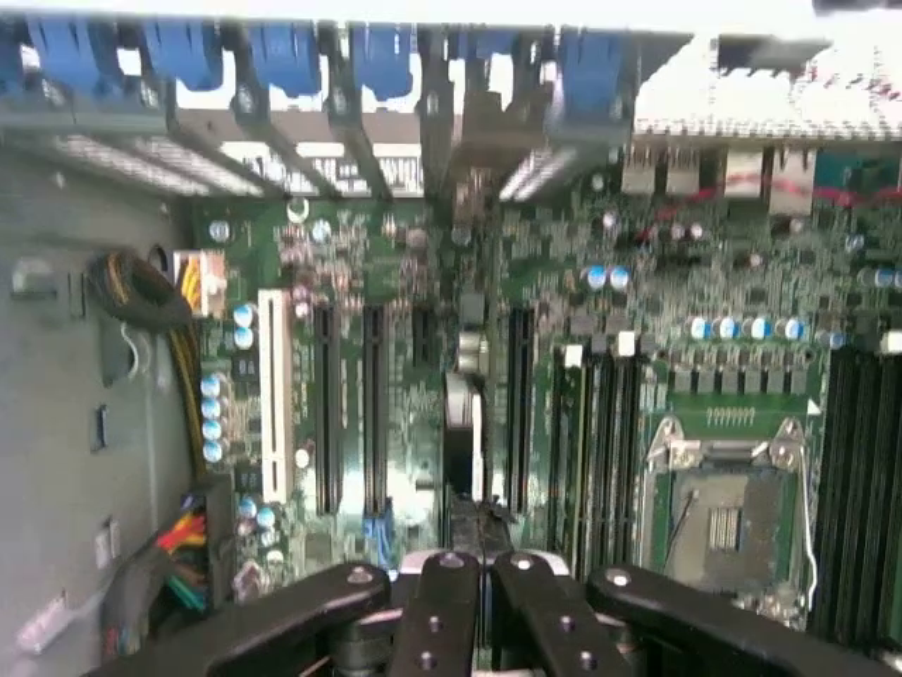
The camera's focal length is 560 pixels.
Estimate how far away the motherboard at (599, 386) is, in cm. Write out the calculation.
Real span ≈ 27.0 cm
Endpoints: (201, 381), (827, 390)
Span in pixels = √((827 - 201)² + (390 - 381)²) = 626 px
Depth = focal length × real span / span in pixels = 560 × 27.0 / 626 = 24.2 cm
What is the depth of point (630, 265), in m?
0.24
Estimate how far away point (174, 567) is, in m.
0.20
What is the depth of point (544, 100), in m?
0.12
